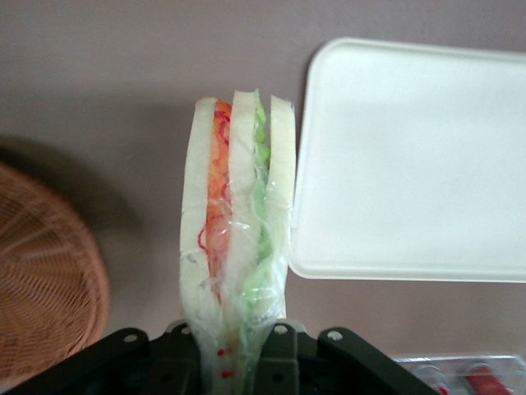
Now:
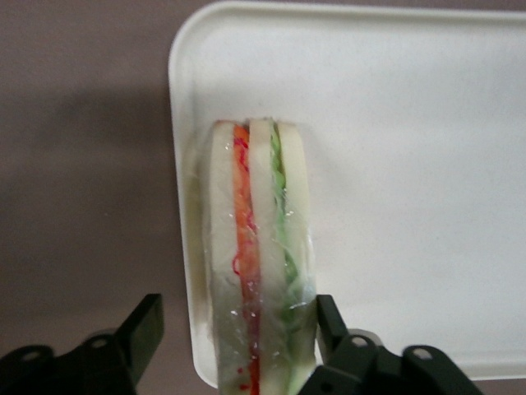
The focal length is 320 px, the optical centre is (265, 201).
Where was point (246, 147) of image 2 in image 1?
moved
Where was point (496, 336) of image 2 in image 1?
[476, 253]
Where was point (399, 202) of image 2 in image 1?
[423, 156]
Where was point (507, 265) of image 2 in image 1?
[486, 203]
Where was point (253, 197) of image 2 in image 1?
moved
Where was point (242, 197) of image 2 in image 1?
moved
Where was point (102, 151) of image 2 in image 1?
hidden
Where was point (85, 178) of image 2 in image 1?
hidden
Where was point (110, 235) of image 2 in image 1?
hidden
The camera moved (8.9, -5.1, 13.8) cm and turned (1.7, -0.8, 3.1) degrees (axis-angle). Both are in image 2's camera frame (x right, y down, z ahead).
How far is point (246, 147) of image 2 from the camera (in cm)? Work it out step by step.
Same point in image 1: it moved, so can't triangulate
Depth ≈ 15.6 cm
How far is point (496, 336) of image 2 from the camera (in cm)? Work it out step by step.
Same point in image 1: (476, 253)
Lens distortion: small
With the camera's turn undone = (476, 253) rotated by (-1.7, 0.8, -3.1) degrees = (486, 252)
Shift in y = 252 - 336 = -84 px
Pixels from centre = 252 - 201 = 51 px
Depth = (focal length × move down - pixels from centre × move ahead) / shift = (320 × (-5.1) - 51 × 13.8) / (-84) = (-1632 - 703.8) / (-84) = -2335.8 / (-84) = 27.8 cm
